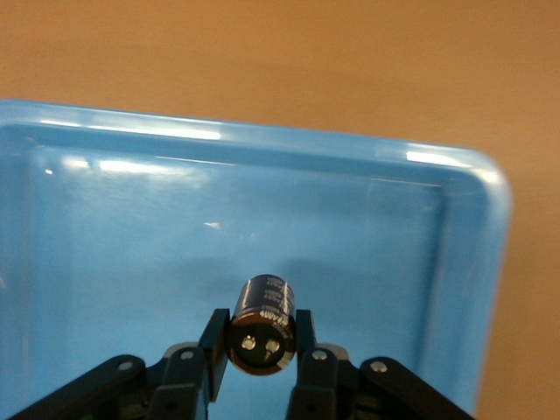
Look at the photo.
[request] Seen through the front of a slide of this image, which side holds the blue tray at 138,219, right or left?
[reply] left
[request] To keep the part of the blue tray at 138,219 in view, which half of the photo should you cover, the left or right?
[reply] right
